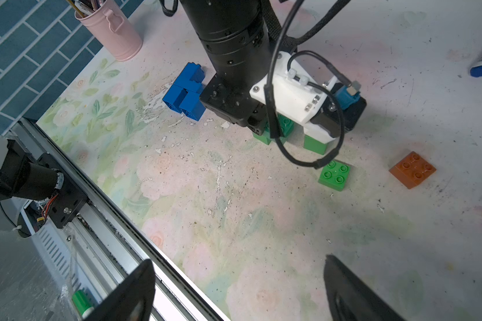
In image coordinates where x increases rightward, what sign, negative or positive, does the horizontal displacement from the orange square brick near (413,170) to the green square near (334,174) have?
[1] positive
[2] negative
[2] negative

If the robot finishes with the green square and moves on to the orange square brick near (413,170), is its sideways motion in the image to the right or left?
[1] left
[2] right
[2] right

